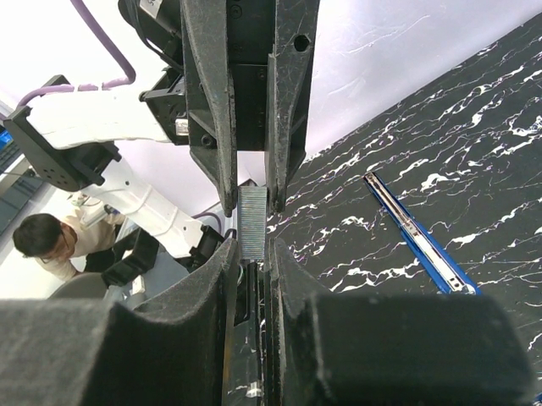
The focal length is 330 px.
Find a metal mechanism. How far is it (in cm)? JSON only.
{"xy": [449, 277], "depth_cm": 41.2}
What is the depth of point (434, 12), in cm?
64.3
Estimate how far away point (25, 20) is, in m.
0.618
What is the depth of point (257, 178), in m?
0.896
